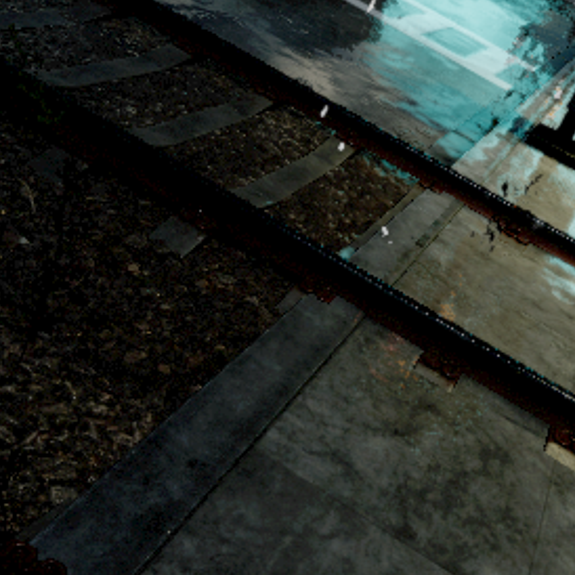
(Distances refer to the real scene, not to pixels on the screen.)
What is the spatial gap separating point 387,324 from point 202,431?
4.33 ft

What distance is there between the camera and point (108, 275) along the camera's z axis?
3.57 metres

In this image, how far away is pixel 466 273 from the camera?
452cm

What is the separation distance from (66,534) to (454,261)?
307 cm

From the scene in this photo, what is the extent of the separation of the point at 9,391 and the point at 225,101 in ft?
11.0

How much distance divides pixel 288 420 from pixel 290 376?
25 centimetres

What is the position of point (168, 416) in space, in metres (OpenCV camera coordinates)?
(-0.44, 0.51, 2.86)

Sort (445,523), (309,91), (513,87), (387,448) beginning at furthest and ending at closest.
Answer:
(513,87) → (309,91) → (387,448) → (445,523)

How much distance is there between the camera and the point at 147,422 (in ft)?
9.86

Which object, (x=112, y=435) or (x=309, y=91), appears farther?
(x=309, y=91)

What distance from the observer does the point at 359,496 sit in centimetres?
280

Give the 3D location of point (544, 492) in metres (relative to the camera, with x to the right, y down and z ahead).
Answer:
(1.25, 0.99, 3.10)

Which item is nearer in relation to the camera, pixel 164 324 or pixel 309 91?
pixel 164 324

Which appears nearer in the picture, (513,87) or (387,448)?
(387,448)

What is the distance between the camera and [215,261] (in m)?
3.85

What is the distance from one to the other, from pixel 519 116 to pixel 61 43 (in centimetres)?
525

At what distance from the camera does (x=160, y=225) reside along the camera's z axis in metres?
3.91

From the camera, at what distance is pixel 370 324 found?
3.74m

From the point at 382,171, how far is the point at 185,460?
3471 mm

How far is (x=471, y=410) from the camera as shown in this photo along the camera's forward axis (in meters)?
3.42

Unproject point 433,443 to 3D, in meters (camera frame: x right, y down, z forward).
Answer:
(0.70, 0.75, 3.15)

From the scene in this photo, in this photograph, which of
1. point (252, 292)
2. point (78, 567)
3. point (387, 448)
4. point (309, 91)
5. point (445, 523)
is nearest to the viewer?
point (78, 567)

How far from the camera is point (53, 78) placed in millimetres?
4908
